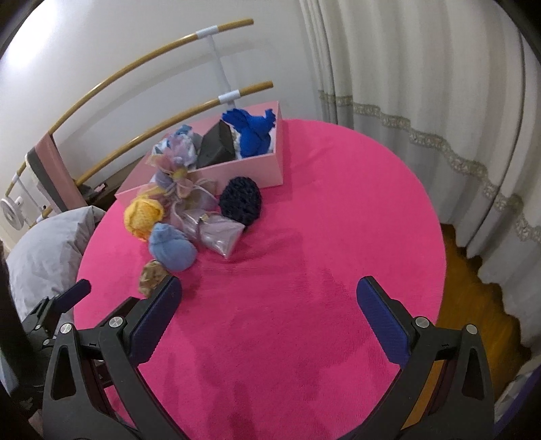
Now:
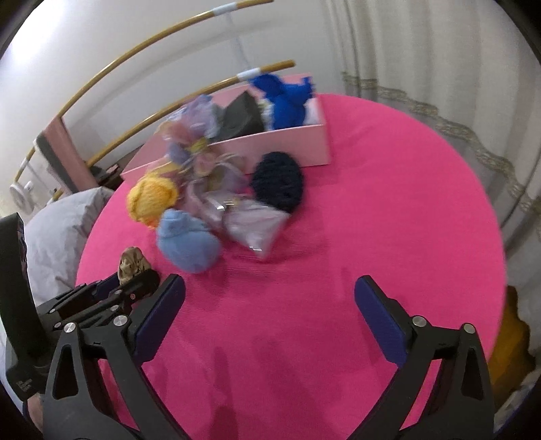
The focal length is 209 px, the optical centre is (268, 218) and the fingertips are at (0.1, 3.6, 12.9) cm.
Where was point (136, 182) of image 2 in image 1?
[130, 202]
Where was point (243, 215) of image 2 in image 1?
[212, 226]
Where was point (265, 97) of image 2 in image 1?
[234, 128]
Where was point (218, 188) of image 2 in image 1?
[195, 207]
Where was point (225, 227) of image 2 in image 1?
[199, 236]
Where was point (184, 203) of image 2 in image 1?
[169, 219]
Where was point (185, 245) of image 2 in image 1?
[170, 249]
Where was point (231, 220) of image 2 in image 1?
[204, 230]
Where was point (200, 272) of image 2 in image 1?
[181, 270]
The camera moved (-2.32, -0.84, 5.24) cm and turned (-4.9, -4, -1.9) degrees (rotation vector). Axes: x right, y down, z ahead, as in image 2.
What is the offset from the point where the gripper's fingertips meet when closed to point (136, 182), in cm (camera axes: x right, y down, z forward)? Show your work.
Same point in image 1: (130, 202)
Lens distortion: too large to triangulate
Estimated depth ≈ 26.1 cm
Right of the camera ≈ -19.5 cm
Down from the camera ≈ -5.4 cm
Offset = (right, down, depth) − fingertips = (-19.5, -5.4, 26.1) − (0.1, 3.6, 12.9) = (-19.6, -9.0, 13.2) cm
Is that point where the fingertips would close? no
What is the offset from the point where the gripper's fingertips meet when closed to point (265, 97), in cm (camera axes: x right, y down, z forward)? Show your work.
Same point in image 1: (234, 128)
Lens distortion: too large to triangulate
Estimated depth ≈ 24.1 cm
Right of the camera ≈ -0.3 cm
Down from the camera ≈ -15.8 cm
Offset = (right, down, depth) − fingertips = (-0.3, -15.8, 24.1) − (0.1, 3.6, 12.9) = (-0.4, -19.4, 11.2) cm
Is that point where the fingertips would close? no
